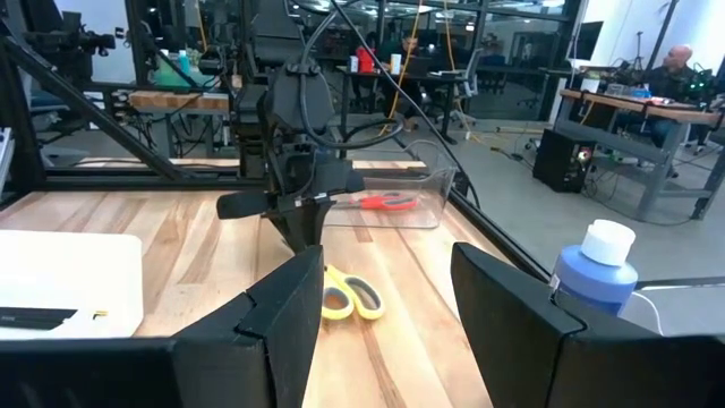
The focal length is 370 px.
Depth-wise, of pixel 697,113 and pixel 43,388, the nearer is pixel 43,388.
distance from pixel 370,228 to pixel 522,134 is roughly 463.6 centimetres
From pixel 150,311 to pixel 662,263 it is 278.4 centimetres.
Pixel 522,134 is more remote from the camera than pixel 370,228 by 406.7 centimetres.
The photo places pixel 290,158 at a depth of 40.8 centimetres.
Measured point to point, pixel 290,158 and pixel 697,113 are 318.4 centimetres apart.
